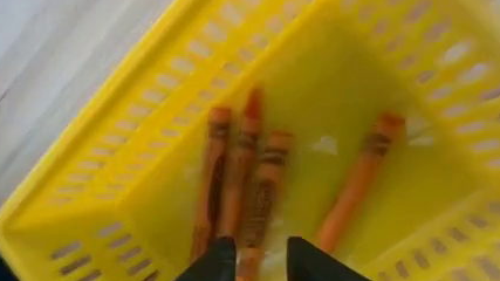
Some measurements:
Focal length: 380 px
From the fingertips, the distance to the yellow tray at (x=128, y=152) comes to 7 centimetres.
